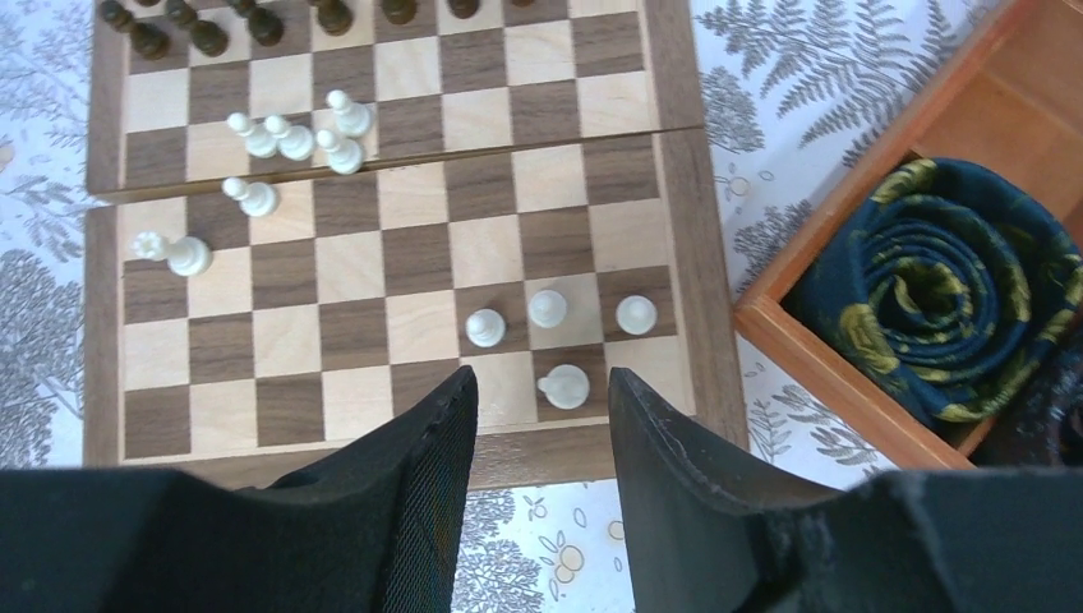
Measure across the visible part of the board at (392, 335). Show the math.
Physical size ≈ 28.5 cm
Endpoints: (86, 376), (725, 292)
Size in the image = √((725 - 86)² + (376 - 292)²) = 644 px
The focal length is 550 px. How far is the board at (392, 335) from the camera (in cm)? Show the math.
Depth = focal length × physical size / size in the image = 550 × 28.5 / 644 = 24.3 cm
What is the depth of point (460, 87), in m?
0.25
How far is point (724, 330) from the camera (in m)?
0.23
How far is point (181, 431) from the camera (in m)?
0.24
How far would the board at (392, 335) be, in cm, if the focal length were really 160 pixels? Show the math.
Depth = focal length × physical size / size in the image = 160 × 28.5 / 644 = 7.1 cm
